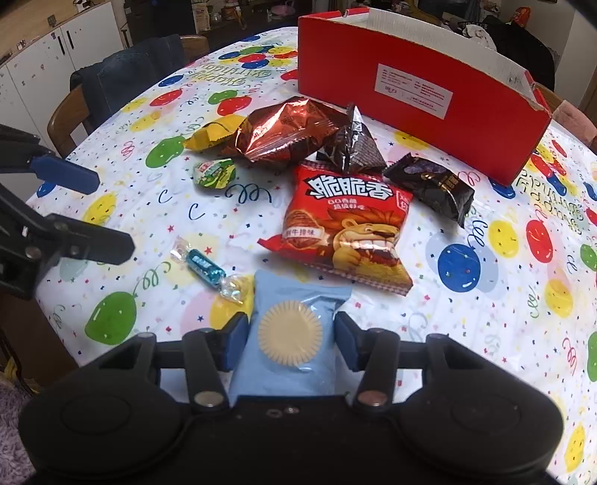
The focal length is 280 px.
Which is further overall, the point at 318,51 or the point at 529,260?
the point at 318,51

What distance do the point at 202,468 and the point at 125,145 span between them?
0.348 metres

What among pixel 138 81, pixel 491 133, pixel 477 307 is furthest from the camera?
pixel 138 81

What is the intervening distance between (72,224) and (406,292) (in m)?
0.191

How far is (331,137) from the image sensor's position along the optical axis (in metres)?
0.202

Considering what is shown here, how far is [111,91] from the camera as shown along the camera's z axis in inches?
16.65

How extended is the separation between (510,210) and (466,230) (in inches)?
2.96

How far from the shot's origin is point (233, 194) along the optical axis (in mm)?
225

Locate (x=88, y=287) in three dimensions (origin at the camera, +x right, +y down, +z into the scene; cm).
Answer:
(-16.5, 2.7, 18.0)

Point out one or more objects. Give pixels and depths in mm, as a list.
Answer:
- blue wrapped candy (207,269): 175 mm
- balloon-print tablecloth (466,306): 171 mm
- red box (422,97): 226 mm
- red chip bag (347,228): 167 mm
- pale blue packet (291,336): 135 mm

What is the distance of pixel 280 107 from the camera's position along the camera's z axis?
188 mm

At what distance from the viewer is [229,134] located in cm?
22.9

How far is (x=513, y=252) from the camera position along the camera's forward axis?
192mm

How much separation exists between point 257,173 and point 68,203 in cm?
21.9

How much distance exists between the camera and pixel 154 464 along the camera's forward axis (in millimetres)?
34

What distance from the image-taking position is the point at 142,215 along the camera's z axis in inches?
8.48

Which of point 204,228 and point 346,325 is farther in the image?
point 204,228

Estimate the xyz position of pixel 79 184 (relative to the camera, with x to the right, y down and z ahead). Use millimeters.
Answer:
(-144, -47, 142)
